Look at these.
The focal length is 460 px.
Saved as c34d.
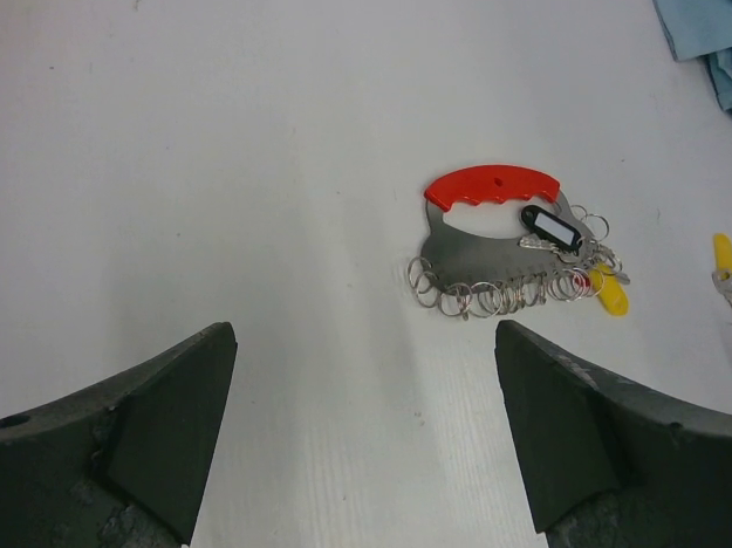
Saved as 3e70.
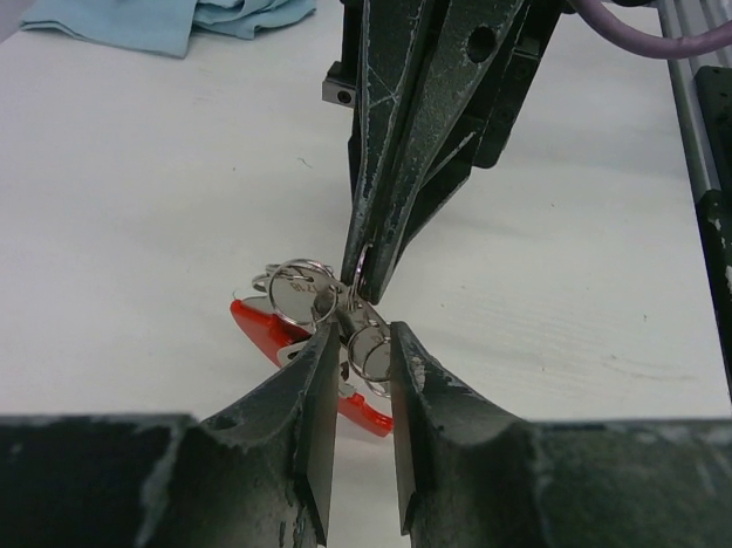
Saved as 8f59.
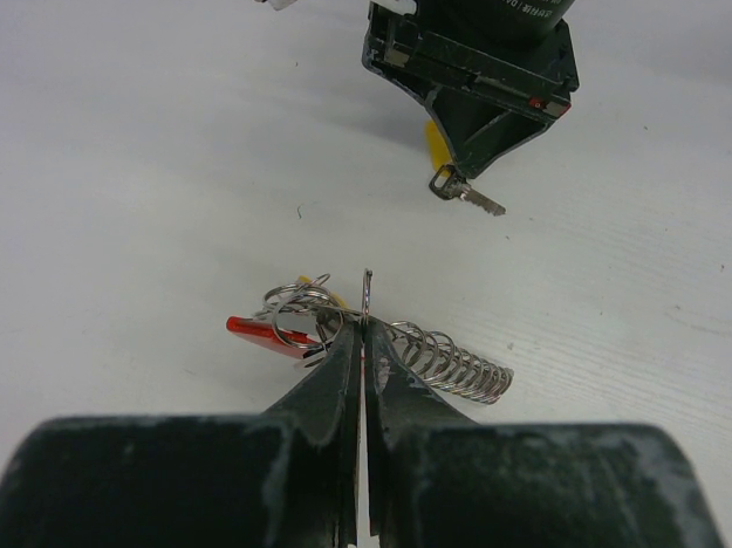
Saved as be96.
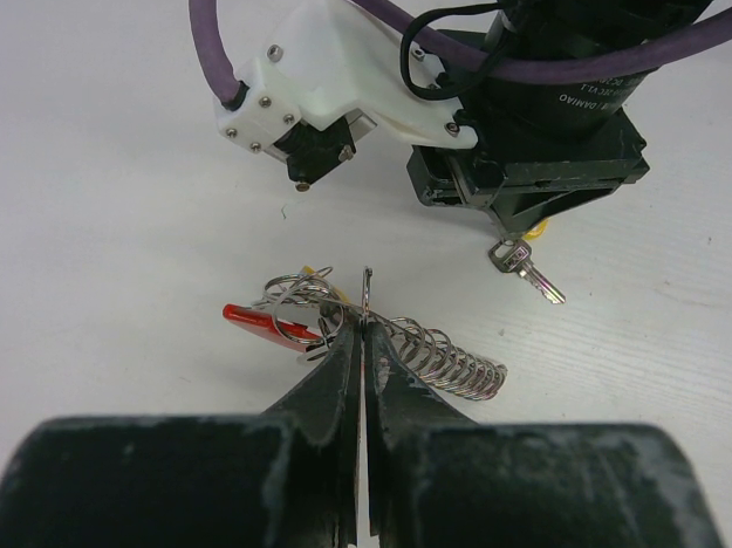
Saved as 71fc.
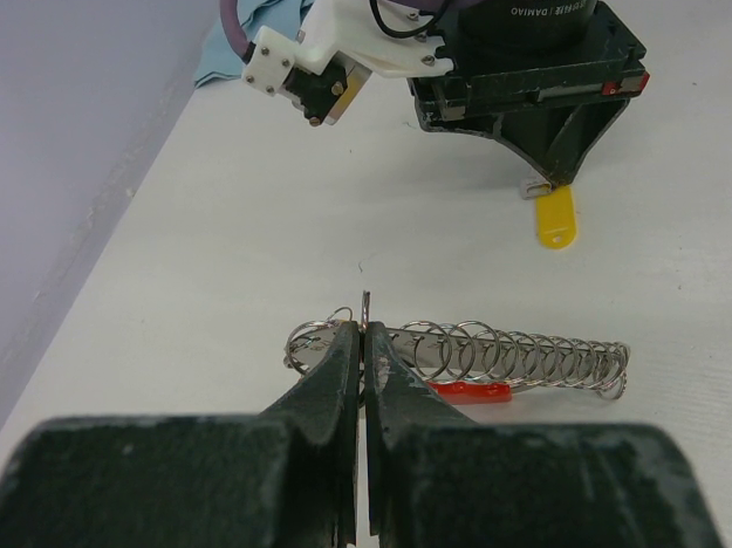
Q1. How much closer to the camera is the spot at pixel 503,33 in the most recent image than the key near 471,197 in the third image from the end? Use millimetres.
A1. 114 mm

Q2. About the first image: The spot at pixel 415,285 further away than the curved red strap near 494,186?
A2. no

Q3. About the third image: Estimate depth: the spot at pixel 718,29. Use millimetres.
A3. 329 mm

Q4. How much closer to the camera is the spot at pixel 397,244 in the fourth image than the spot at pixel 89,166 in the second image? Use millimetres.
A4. 86 mm

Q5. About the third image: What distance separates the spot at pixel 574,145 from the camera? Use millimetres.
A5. 307 mm

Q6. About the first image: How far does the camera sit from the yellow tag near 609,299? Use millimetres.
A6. 335 mm

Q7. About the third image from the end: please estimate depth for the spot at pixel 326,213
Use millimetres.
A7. 305 mm

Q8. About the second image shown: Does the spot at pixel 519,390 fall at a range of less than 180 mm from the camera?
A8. no

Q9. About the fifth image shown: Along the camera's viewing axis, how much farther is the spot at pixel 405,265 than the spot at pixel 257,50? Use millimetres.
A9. 137 mm

